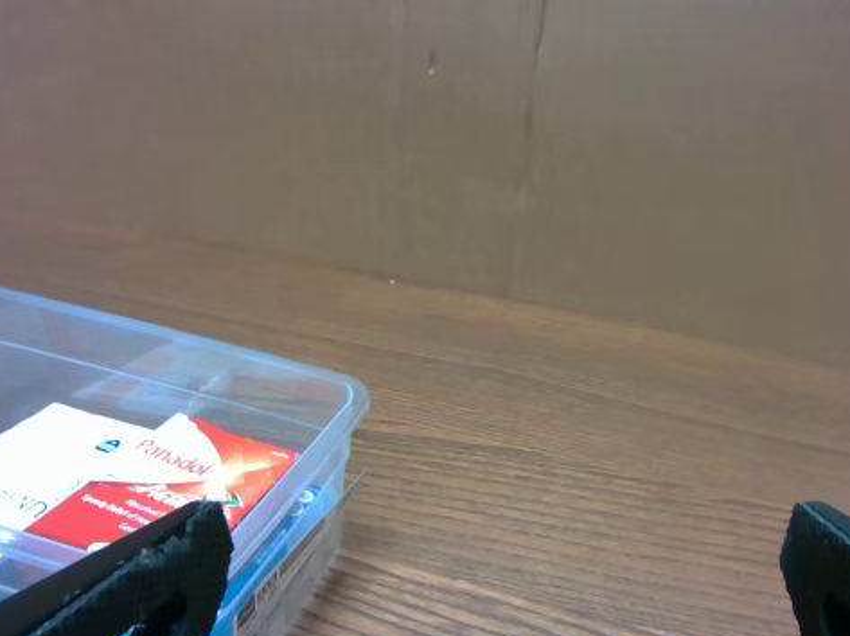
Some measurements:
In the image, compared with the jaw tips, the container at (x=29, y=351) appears higher.
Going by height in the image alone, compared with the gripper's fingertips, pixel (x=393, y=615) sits lower.
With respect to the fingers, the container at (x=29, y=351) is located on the left.
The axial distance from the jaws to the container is 8.8 inches.
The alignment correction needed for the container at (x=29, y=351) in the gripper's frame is 10.8 inches to the left and 3.3 inches down.
